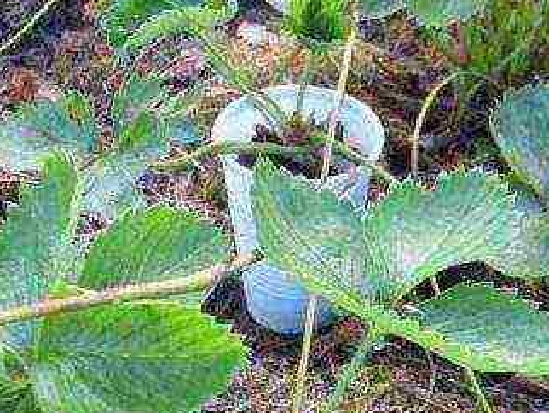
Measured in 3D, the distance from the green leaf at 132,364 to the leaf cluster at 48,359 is 2.7 centimetres.
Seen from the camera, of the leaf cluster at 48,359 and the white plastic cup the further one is the white plastic cup.
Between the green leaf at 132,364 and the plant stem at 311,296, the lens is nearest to the green leaf.
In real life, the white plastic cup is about 9.8 centimetres long.
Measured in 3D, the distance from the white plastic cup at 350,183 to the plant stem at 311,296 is 5.2 centimetres.
